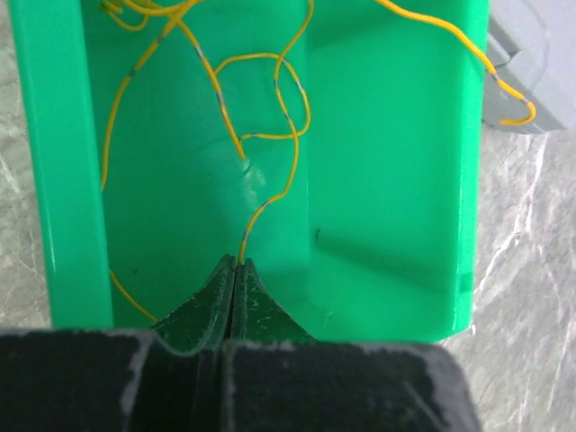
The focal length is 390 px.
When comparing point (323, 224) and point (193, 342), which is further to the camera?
point (323, 224)

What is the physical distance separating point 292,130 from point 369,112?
0.039 metres

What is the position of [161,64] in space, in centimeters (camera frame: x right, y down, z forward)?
(-4.8, -5.7, 14.2)

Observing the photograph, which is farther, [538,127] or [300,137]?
[538,127]

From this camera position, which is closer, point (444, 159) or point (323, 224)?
point (444, 159)

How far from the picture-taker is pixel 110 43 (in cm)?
13.2

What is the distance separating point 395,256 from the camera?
145 millimetres

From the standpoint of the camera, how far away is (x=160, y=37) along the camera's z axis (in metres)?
0.137

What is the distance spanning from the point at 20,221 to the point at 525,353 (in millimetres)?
360

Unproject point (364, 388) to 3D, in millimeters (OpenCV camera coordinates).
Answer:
(6, 14, 32)

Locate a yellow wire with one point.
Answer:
(296,153)

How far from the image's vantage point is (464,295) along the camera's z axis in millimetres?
130

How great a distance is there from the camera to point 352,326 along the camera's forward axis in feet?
0.542

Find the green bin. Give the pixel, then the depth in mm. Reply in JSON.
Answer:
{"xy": [379, 180], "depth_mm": 147}

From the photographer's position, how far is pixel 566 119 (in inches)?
8.69

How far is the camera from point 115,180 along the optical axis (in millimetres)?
138

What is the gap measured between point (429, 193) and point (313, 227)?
64 millimetres

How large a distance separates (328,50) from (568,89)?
0.452 feet

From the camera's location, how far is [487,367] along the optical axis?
0.296 m
